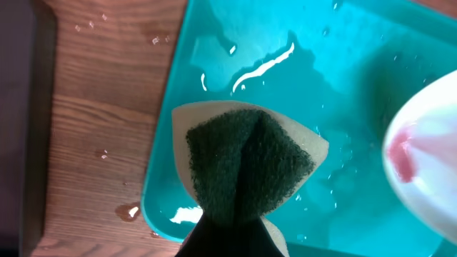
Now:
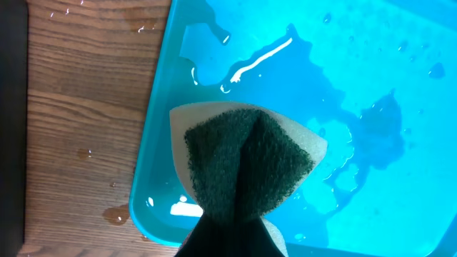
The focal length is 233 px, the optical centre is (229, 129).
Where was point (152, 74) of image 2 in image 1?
[165, 81]
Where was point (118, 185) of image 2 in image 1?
[131, 184]
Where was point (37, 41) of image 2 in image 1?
[63, 51]
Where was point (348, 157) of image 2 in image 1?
[347, 159]
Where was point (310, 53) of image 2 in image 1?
[310, 62]
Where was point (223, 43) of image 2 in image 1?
[229, 52]
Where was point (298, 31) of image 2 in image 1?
[299, 40]
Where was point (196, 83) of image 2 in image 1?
[205, 89]
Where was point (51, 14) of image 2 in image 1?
[76, 27]
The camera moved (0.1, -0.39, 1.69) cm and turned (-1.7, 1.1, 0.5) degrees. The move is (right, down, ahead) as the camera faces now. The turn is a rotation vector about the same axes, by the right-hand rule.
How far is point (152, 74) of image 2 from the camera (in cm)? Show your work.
In image 1: (165, 81)
Lens distortion: small
Without the rotation = (165, 81) rotated by (1.7, -1.1, -0.5) degrees = (159, 74)
Disparity in x = 159 - 152 = 7 px, too small to triangulate
Depth by eye: about 20.8 cm
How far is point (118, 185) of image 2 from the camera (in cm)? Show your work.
In image 1: (131, 184)
Lens distortion: small
Without the rotation = (131, 184) rotated by (1.7, -1.1, -0.5) degrees = (127, 178)
Disparity in x = 127 - 118 = 9 px, too small to triangulate
Depth by eye: about 23.2 cm
